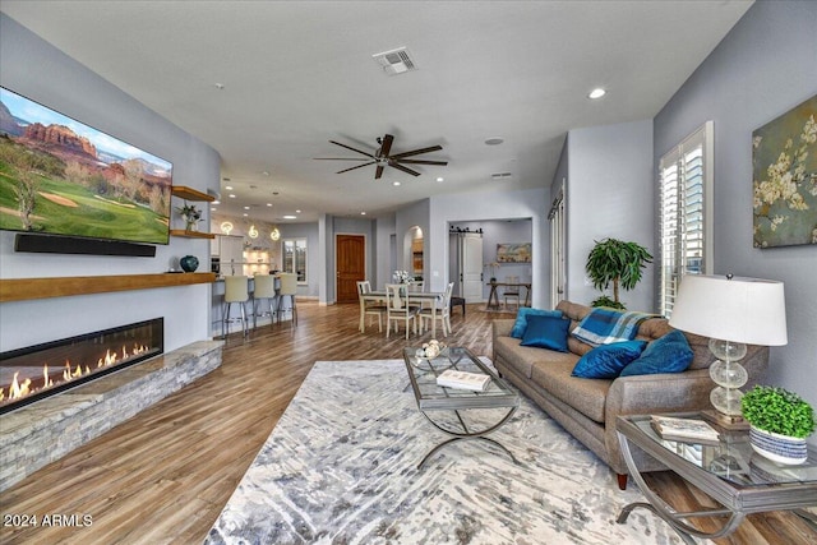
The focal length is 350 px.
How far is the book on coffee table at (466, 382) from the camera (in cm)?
233.4
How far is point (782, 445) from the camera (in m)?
1.320
